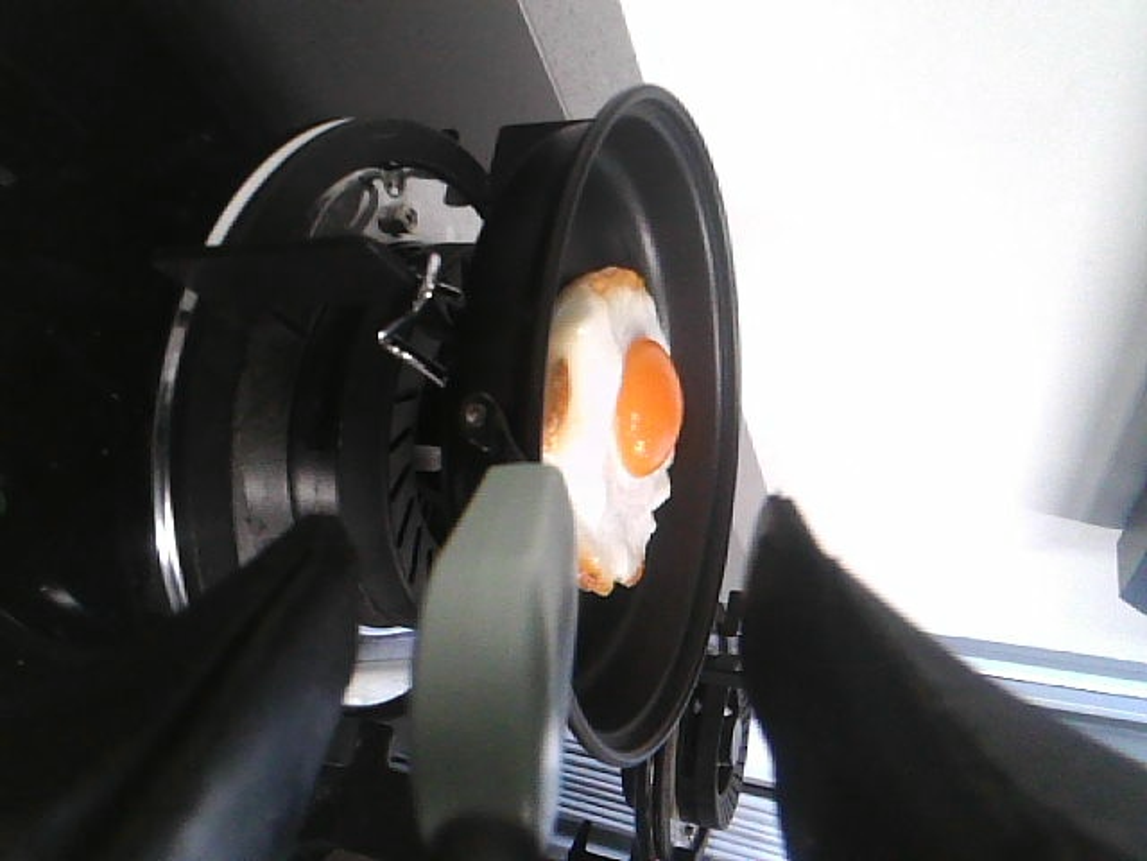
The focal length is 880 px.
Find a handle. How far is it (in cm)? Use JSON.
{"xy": [491, 664], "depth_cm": 8.6}
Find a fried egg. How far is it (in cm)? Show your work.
Position in the image: (612, 429)
Edge pixels: (604, 594), (618, 268)
Apparent size = √((618 − 604)² + (594 − 268)²) = 326 px
Actual size ≈ 9.1 cm
Distance from the camera = focal length × actual size / apparent size = 880 × 9.1 / 326 = 24.6 cm
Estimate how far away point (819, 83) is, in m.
0.443
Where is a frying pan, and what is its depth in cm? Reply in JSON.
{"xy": [689, 305], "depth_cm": 29.0}
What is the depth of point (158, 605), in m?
0.189
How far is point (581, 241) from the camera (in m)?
0.239
